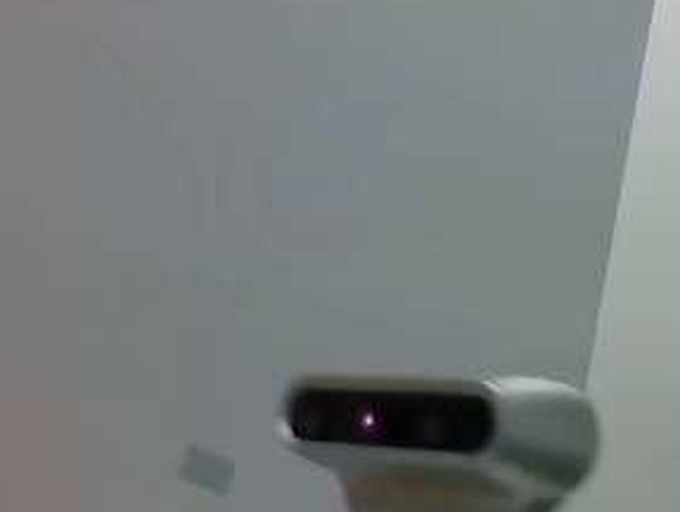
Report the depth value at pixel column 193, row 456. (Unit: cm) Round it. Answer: About 82 centimeters
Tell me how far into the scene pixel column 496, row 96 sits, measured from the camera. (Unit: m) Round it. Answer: About 0.83 meters
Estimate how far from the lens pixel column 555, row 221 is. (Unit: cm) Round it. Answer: About 81 centimeters
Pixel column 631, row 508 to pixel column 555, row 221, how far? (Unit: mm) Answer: About 1862 millimeters
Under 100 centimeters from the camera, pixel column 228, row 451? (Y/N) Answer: Y
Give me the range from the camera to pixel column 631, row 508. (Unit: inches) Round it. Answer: About 101 inches
